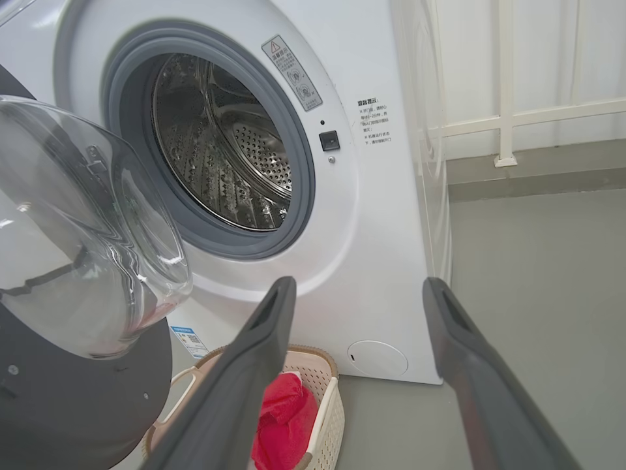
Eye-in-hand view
For this image, is the camera closer to point (x=459, y=212) or not, when compared with point (x=95, y=90)?
=> no
In the actual world, point (x=95, y=90) is how far from point (x=459, y=212)?
=> about 912 mm
how far is point (x=334, y=45) from point (x=500, y=83) in real life
=> about 799 mm
Is point (x=334, y=45) in front of point (x=451, y=121), as seen from the camera?
=> yes
Work out how far point (x=451, y=121) is from point (x=62, y=76).
=> about 943 mm
Quick one: point (x=62, y=76) or point (x=500, y=83), which is farther out from the camera?
=> point (x=500, y=83)
